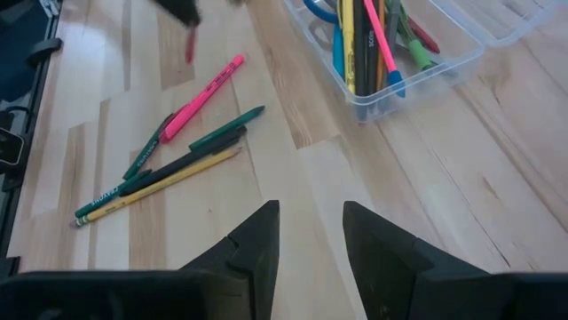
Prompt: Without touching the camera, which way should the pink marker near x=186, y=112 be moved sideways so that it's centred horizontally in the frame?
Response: Right.

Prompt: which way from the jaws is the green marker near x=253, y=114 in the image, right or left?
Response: Left.

